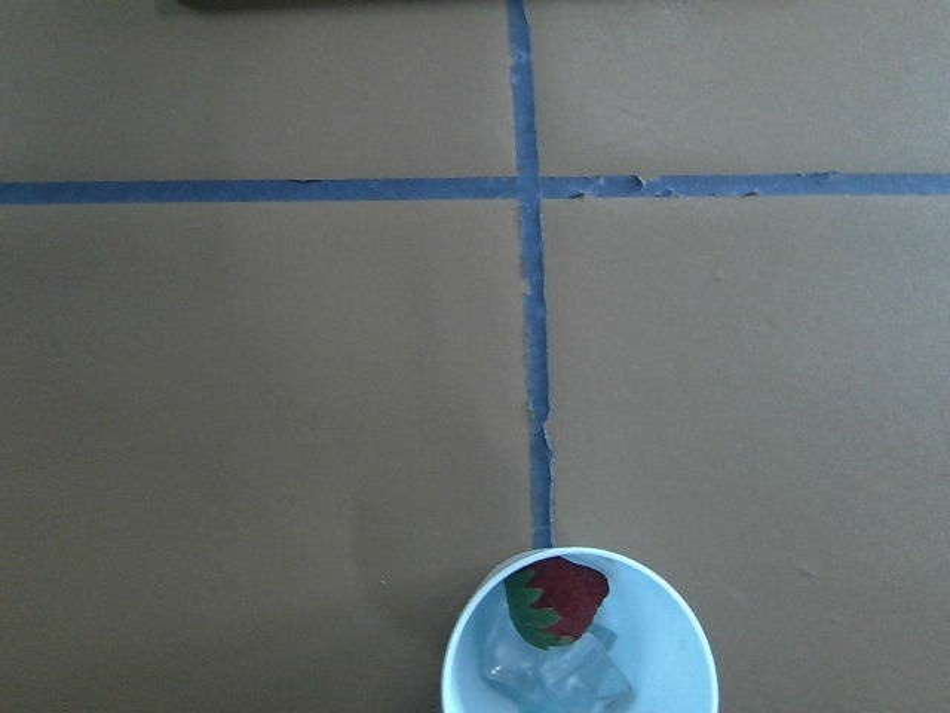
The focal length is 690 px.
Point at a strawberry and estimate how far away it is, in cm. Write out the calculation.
Pixel: (560, 600)
Edges: (509, 610), (608, 591)
Size in pixels = √((608 - 509)² + (610 - 591)²) = 101 px
True size ≈ 3.8 cm
Distance = focal length × true size / size in pixels = 690 × 3.8 / 101 = 26.0 cm
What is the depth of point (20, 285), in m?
0.287
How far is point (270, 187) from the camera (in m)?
0.297
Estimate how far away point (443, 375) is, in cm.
28.8
